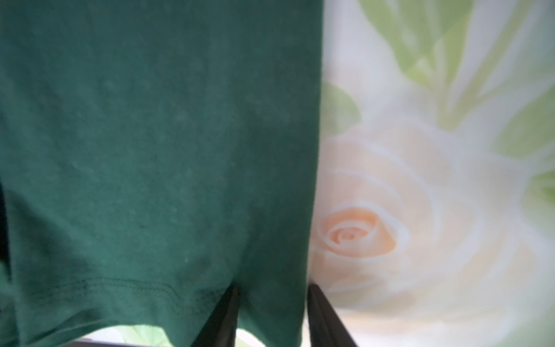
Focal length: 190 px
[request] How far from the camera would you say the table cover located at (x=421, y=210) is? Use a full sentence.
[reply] From the viewpoint of this photo, the table cover located at (x=421, y=210) is 0.075 m away.
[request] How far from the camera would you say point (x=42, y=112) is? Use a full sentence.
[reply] From the viewpoint of this photo, point (x=42, y=112) is 0.071 m away.
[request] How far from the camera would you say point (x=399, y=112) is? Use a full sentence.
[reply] From the viewpoint of this photo, point (x=399, y=112) is 0.065 m away.
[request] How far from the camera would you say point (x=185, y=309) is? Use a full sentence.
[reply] From the viewpoint of this photo, point (x=185, y=309) is 0.100 m away.
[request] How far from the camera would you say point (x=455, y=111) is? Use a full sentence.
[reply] From the viewpoint of this photo, point (x=455, y=111) is 0.063 m away.
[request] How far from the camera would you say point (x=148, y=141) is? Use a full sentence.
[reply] From the viewpoint of this photo, point (x=148, y=141) is 0.072 m away.
